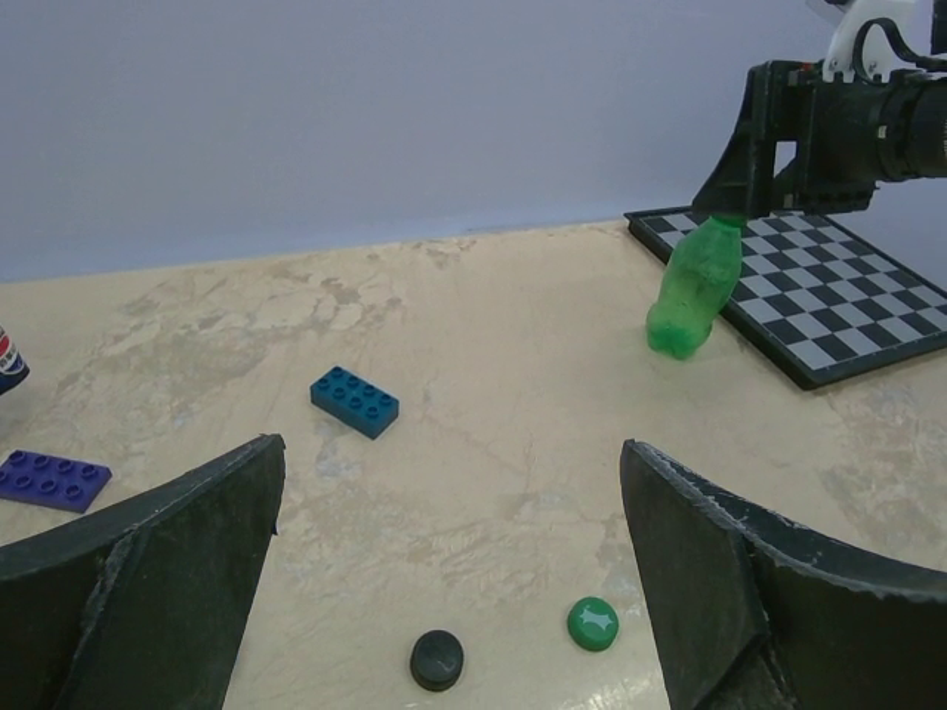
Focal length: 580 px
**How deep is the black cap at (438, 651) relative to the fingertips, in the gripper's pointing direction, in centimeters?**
1.2 cm

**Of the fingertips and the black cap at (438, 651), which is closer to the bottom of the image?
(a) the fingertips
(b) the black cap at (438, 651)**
b

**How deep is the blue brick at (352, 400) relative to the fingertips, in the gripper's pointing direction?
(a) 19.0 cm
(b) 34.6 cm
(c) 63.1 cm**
a

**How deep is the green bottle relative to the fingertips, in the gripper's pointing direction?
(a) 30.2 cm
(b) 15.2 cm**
a

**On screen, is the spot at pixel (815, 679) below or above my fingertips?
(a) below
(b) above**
a

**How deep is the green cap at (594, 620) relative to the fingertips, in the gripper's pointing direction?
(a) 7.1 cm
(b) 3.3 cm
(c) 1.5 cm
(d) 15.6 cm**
b

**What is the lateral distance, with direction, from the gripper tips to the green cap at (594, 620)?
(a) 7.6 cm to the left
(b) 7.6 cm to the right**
b

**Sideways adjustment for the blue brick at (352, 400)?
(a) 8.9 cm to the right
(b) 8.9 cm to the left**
b

